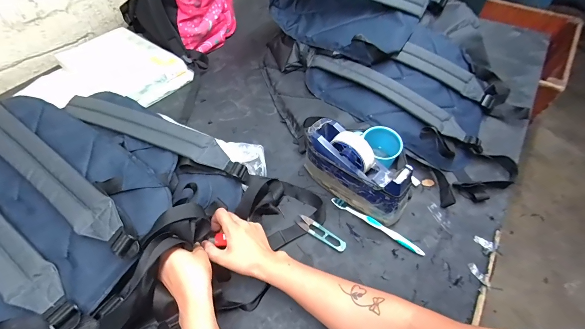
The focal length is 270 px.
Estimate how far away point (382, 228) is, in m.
0.48
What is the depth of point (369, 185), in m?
0.46
